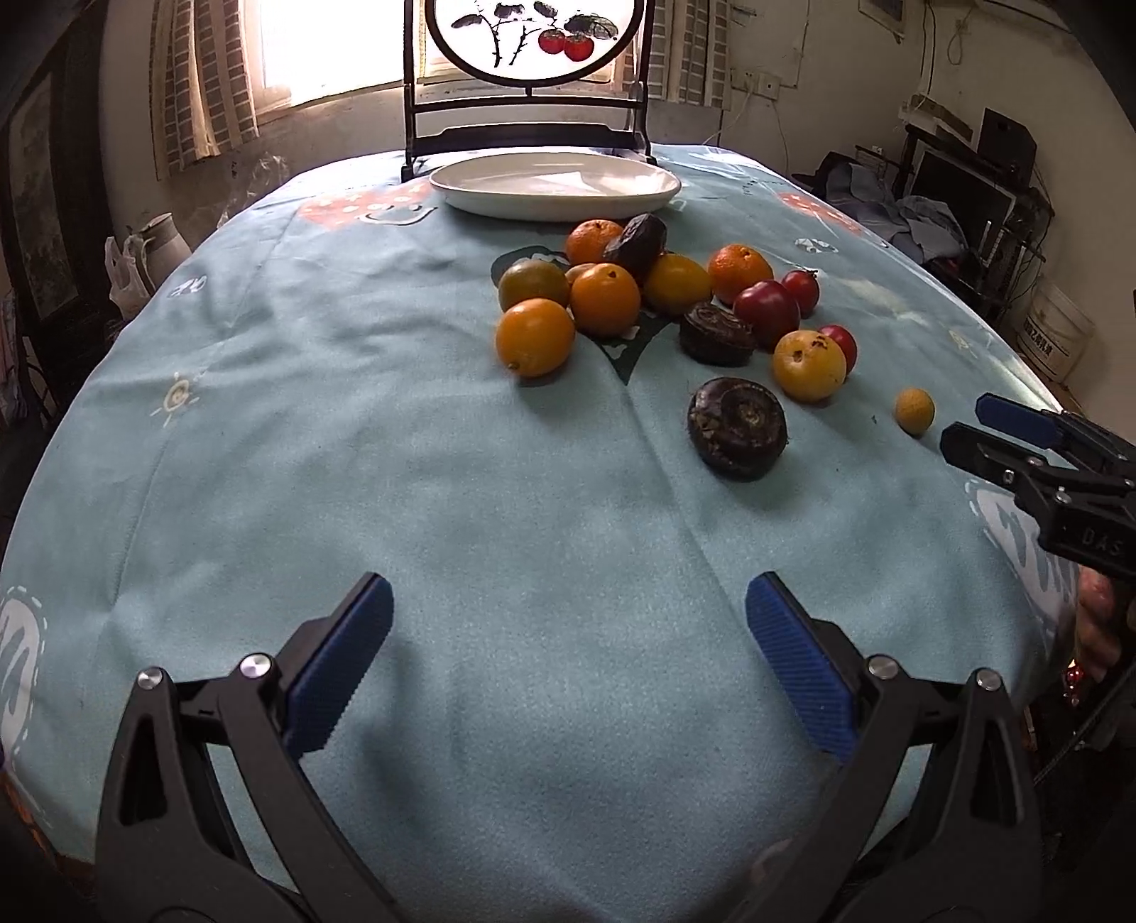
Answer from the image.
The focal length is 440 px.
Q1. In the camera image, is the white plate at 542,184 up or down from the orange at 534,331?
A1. Up

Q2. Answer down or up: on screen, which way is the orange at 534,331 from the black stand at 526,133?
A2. Down

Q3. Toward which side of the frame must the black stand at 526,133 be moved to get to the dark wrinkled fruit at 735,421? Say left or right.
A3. Right

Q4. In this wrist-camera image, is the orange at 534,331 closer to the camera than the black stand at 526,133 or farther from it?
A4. Closer

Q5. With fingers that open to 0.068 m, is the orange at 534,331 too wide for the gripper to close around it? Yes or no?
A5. No

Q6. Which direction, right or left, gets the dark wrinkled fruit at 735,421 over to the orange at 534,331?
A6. Left

